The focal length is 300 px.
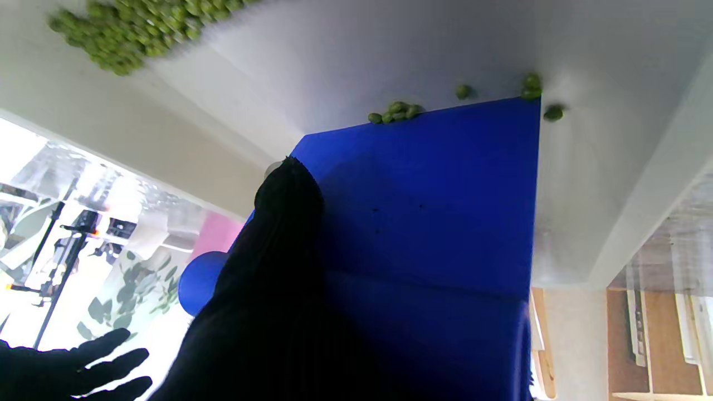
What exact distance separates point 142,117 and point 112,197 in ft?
1.499

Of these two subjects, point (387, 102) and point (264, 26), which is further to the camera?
point (387, 102)

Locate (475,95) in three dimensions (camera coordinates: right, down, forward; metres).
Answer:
(0.048, -0.041, 0.115)

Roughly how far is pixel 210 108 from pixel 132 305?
108.9 cm

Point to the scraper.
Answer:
[435,212]

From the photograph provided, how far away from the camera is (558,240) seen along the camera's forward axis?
0.192m

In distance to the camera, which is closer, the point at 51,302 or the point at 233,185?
the point at 233,185

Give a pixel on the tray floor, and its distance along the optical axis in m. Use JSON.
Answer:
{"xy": [362, 50], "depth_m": 0.111}

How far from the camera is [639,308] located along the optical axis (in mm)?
326

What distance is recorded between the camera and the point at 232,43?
12.3 centimetres

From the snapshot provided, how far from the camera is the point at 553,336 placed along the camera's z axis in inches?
14.00

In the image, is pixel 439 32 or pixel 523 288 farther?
pixel 439 32

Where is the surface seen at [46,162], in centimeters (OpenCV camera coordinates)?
(-38.2, -5.4, 37.9)

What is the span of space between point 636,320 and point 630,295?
0.028m

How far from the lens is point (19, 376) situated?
252 millimetres

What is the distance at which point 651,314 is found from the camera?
31.8 cm

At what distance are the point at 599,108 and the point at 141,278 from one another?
4.145 ft

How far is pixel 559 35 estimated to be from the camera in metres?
0.088

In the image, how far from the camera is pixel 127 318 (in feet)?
3.136
